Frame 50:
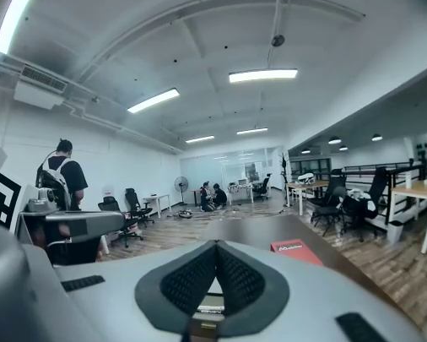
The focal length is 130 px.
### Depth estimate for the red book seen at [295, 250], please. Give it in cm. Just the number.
46

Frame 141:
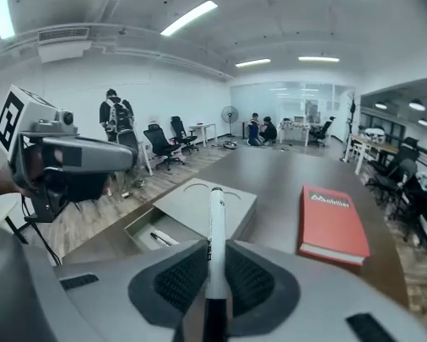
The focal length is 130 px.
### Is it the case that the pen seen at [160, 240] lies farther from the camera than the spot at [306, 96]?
no

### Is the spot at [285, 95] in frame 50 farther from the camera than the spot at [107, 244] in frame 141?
yes

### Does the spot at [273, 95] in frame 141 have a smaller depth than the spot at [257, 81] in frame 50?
no

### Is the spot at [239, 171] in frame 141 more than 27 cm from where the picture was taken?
yes

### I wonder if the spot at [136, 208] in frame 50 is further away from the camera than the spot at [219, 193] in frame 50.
no

